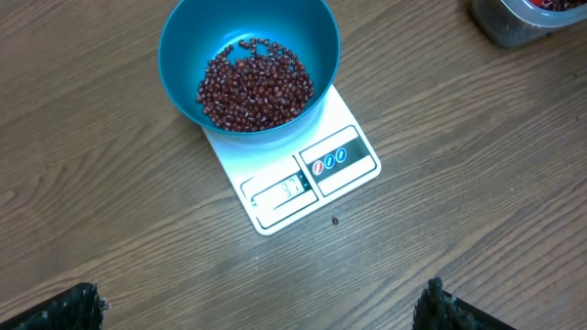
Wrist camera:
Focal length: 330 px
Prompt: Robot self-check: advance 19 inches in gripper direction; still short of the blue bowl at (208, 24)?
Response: no

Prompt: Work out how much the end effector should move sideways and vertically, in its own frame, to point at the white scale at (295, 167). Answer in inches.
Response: right: 1.3 / down: 2.7

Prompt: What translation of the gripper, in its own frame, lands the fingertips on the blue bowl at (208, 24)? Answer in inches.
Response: left: 2.3 / up: 2.8 / forward: 12.6

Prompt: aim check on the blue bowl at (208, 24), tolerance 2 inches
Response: no

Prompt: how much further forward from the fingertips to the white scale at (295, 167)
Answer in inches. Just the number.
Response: 10.3

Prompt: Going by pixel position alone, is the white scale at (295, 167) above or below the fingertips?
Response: above

